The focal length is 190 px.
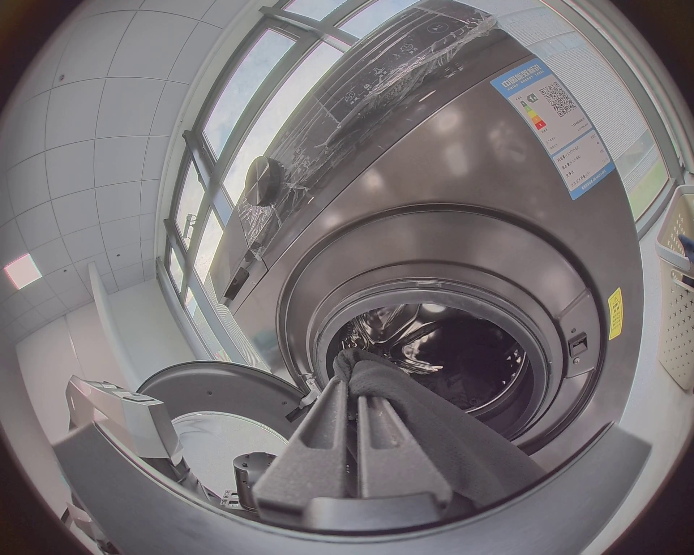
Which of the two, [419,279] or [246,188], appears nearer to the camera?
[419,279]

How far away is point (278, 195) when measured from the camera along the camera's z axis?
192 mm

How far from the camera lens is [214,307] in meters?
2.053

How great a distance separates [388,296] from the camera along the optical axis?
183 mm

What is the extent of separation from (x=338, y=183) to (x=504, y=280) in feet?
0.564

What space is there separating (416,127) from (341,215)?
102 mm

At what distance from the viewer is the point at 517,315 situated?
0.130m

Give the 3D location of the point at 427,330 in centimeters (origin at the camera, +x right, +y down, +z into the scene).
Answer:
(21.9, 14.4, 48.3)

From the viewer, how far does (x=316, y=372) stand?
0.963 ft

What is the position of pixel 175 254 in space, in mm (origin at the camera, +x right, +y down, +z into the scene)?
(-2557, -350, 2171)

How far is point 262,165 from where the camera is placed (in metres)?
0.182

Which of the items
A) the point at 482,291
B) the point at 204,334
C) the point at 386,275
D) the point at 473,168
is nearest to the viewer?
the point at 473,168

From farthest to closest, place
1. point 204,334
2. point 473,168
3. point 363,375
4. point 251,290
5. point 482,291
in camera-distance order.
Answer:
point 204,334, point 251,290, point 482,291, point 473,168, point 363,375

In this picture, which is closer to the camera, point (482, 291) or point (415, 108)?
point (415, 108)

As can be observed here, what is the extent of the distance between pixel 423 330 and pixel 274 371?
39.2 centimetres

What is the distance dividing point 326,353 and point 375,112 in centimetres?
28.6

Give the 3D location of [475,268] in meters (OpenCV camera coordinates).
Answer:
(0.111, -0.008, 0.145)

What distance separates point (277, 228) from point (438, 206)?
17.3cm

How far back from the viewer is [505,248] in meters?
0.125

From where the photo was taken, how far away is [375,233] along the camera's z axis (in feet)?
0.568

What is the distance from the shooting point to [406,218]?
0.154 metres

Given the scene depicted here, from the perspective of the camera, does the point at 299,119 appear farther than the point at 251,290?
No

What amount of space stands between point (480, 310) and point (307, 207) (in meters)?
0.193
